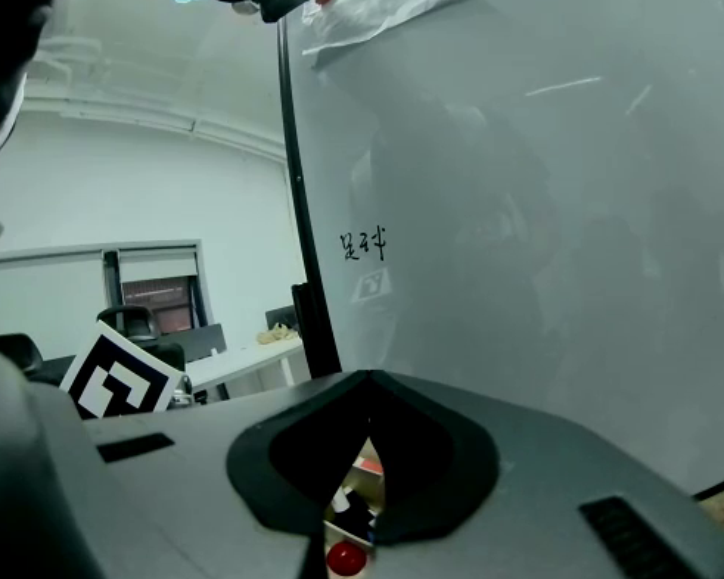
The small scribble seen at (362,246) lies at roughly 19.4 centimetres from the camera.
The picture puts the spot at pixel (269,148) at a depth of 213.6 centimetres.
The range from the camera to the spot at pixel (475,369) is 15.8 centimetres.
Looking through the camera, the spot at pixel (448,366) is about 16.9 centimetres away.
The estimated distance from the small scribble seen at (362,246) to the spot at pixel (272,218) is 252.5 centimetres.
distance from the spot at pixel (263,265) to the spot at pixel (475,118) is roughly 241.1 centimetres
